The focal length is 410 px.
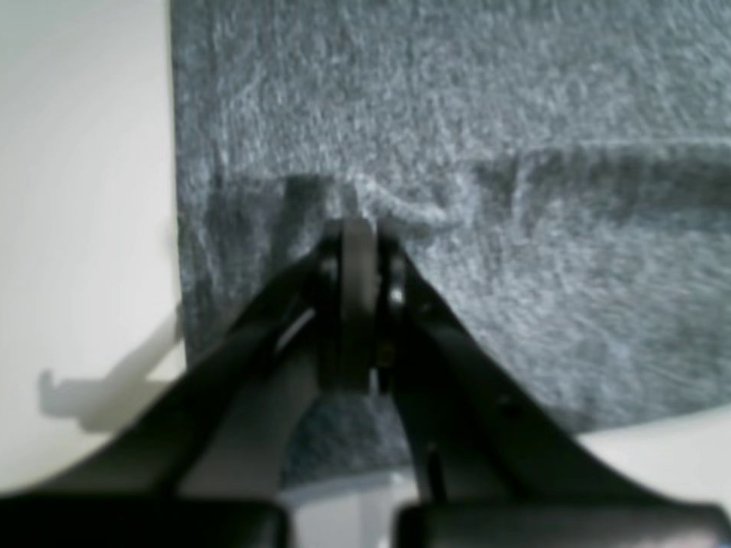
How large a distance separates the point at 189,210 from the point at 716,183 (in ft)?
0.617

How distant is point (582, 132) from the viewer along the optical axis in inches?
6.15

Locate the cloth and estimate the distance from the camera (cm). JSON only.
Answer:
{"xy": [547, 114], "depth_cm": 15.8}

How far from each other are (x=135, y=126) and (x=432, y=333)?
14.3 cm

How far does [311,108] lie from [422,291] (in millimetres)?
100

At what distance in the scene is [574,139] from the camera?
0.508ft

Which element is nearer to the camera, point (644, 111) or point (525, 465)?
point (525, 465)

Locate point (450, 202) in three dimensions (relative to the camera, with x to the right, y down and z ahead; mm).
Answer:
(30, -25, 149)

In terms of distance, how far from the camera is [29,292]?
0.470ft

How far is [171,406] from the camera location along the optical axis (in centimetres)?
6.1

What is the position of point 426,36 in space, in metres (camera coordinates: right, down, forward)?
(0.024, -0.095, 0.167)

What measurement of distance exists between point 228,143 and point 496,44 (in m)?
0.112

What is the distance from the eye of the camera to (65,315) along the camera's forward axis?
0.464 feet

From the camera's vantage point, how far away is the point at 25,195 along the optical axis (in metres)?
0.151

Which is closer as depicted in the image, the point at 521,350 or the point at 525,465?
the point at 525,465

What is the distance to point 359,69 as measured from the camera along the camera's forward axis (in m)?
0.163

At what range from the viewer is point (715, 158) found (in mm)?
146

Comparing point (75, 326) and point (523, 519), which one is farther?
point (75, 326)
